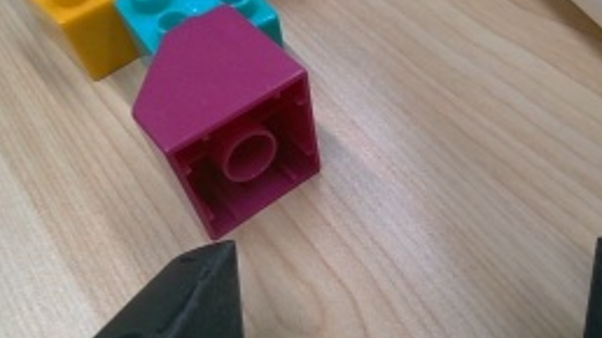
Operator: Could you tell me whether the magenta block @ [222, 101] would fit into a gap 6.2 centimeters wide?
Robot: yep
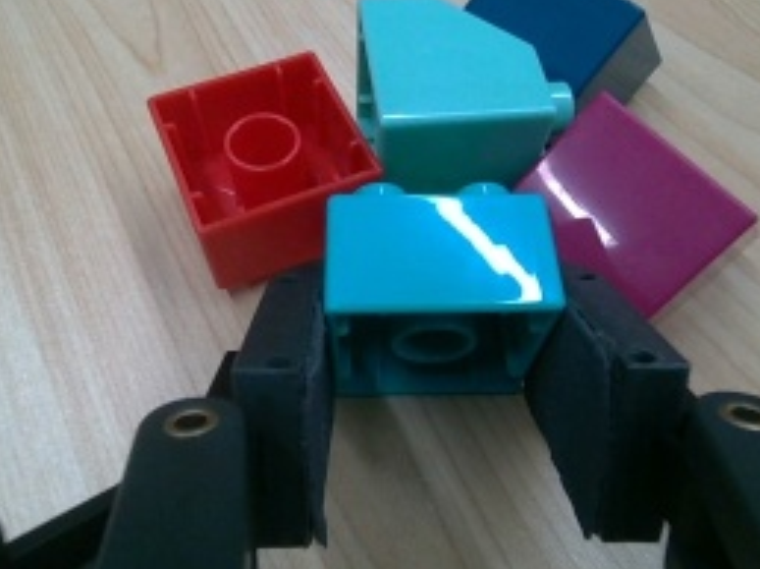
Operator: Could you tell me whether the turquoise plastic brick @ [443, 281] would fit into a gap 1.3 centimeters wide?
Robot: nope
